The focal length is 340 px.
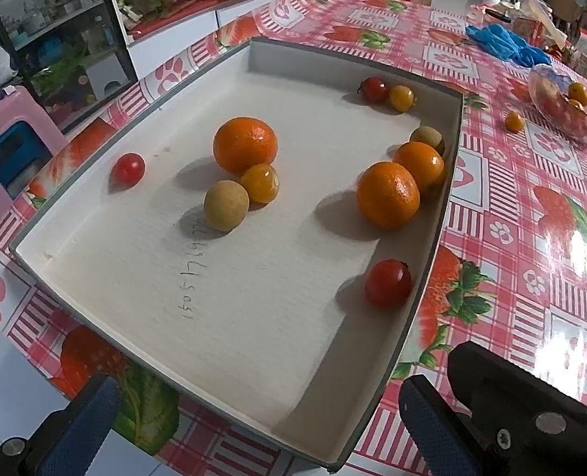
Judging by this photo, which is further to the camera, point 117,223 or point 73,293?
point 117,223

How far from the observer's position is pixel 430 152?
19.6 centimetres

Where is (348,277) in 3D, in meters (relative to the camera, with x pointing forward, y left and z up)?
(0.177, -0.029, -0.021)

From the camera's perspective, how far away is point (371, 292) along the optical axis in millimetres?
160

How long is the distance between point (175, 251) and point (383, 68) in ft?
0.781

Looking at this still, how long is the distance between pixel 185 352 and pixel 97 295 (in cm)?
6.7

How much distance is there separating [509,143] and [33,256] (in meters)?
0.402

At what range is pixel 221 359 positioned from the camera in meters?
0.150

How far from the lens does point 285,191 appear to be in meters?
0.213

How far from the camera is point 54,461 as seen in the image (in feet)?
0.169

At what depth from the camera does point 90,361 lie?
5.73 inches

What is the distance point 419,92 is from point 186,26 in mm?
1588

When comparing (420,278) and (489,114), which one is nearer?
(420,278)

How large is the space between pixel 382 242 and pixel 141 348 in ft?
0.477

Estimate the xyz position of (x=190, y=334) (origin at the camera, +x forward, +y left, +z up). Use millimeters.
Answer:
(157, 51, -48)

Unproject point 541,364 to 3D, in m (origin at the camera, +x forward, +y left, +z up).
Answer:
(0.149, -0.150, -0.067)

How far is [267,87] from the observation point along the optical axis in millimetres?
298

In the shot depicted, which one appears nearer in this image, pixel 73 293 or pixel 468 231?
pixel 73 293

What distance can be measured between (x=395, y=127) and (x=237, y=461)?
26.0 centimetres

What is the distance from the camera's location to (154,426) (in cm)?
12.9

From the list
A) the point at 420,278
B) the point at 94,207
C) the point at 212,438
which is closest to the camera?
the point at 212,438

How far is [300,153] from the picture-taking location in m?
0.238

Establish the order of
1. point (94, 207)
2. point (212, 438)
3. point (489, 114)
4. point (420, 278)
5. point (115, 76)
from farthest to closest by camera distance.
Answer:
1. point (115, 76)
2. point (489, 114)
3. point (94, 207)
4. point (420, 278)
5. point (212, 438)
